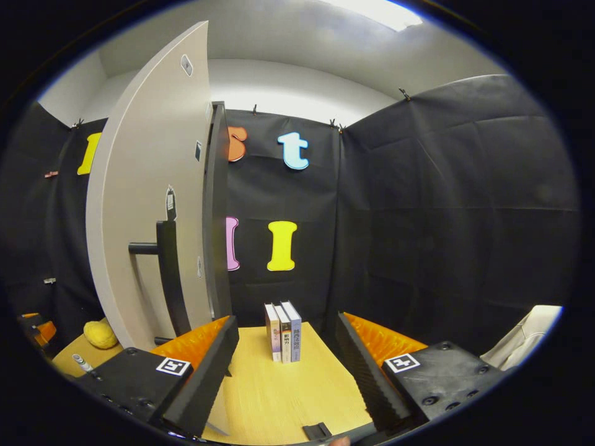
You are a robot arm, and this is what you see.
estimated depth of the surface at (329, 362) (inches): 21.2
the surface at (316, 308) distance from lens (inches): 42.8
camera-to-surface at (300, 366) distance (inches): 20.5
